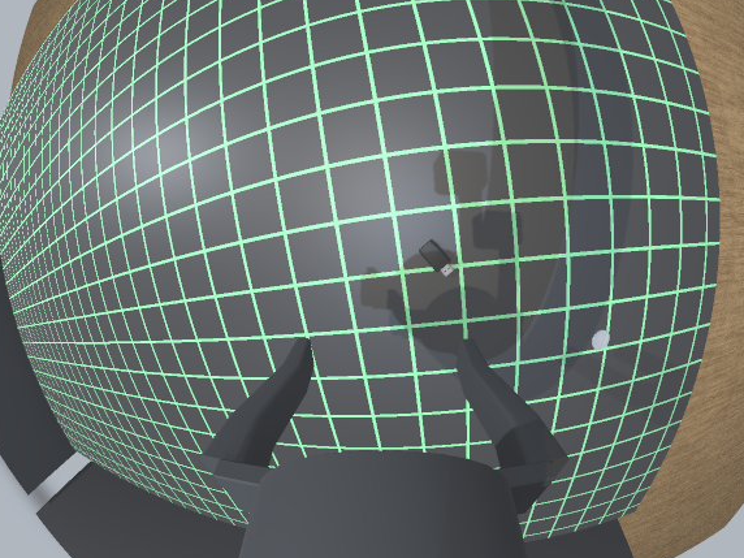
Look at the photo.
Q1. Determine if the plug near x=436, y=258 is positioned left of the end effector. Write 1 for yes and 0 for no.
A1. 0

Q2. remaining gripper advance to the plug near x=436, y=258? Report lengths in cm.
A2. Around 10.8 cm to go.

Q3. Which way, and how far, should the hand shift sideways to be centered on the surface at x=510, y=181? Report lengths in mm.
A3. It comes to 91 mm to the right.

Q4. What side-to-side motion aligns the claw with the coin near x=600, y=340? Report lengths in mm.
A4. Just about 190 mm to the right.

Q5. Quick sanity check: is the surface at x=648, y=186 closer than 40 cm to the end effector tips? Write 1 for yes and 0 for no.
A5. 1

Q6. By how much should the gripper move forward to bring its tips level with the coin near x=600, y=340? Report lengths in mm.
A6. About 81 mm, forward only.

